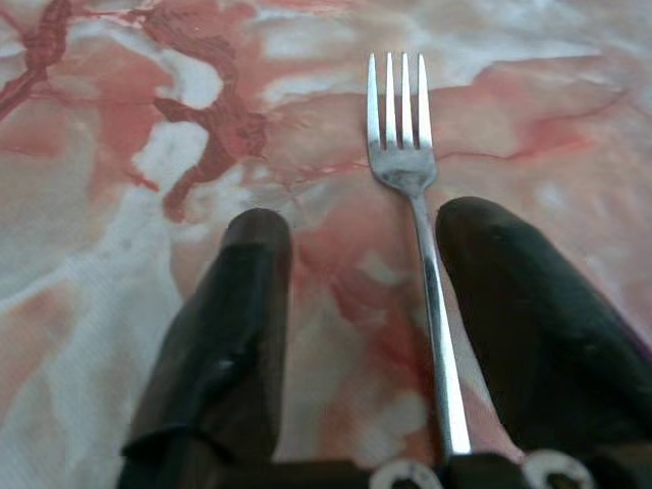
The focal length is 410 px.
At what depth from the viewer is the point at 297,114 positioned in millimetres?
163

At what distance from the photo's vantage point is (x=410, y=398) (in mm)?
105

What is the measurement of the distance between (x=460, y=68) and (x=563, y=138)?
5.3cm

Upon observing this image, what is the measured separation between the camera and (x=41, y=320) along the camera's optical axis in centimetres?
11.0

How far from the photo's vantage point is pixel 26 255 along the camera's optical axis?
0.122 metres

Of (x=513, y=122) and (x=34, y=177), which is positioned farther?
(x=513, y=122)

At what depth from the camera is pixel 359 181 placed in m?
0.146

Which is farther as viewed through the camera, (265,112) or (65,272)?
(265,112)

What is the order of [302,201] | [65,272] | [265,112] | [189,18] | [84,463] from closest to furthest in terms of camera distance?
[84,463], [65,272], [302,201], [265,112], [189,18]

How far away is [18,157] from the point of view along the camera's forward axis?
14.1 cm

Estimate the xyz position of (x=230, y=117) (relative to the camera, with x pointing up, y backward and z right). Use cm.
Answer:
(4.7, -16.2, -3.7)

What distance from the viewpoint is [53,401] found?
3.85 inches

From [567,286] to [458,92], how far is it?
0.442ft

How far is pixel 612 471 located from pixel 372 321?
6.7 cm

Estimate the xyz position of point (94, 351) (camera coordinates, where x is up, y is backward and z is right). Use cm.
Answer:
(-3.0, -10.6, -6.0)

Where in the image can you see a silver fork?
(409, 163)

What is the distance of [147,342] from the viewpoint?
11.1cm

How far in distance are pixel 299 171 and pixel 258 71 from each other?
58mm
